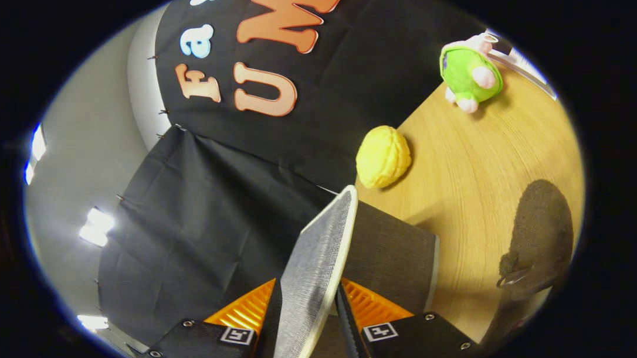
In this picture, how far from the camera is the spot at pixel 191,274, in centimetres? 66.8 cm
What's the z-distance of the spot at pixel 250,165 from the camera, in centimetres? 102.7 cm
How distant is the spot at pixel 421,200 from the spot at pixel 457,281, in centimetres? 20.5 cm
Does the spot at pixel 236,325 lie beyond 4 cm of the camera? yes
